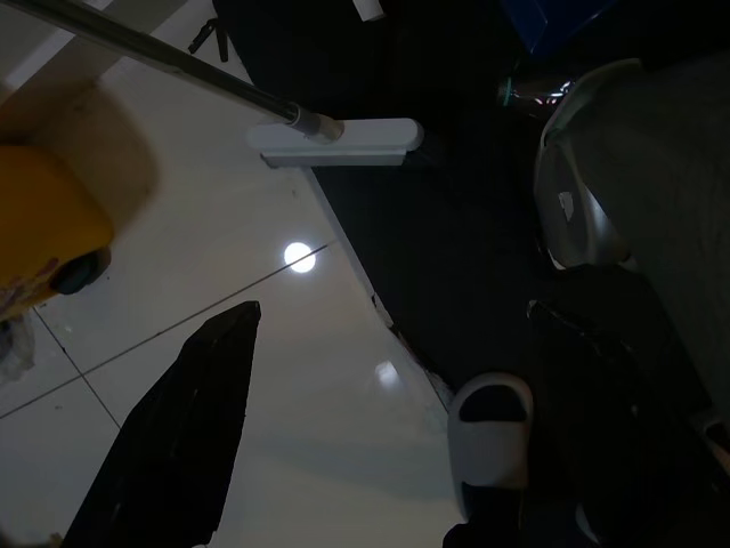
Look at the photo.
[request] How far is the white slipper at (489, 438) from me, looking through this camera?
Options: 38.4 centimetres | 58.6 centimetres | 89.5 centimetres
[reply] 58.6 centimetres
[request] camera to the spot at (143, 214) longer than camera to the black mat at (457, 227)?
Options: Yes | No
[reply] Yes
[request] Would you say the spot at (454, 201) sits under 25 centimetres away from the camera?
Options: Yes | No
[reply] No
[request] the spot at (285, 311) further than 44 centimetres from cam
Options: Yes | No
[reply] Yes
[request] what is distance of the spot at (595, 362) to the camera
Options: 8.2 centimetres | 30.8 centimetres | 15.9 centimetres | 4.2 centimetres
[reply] 8.2 centimetres
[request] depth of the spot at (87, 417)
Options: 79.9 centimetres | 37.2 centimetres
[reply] 79.9 centimetres
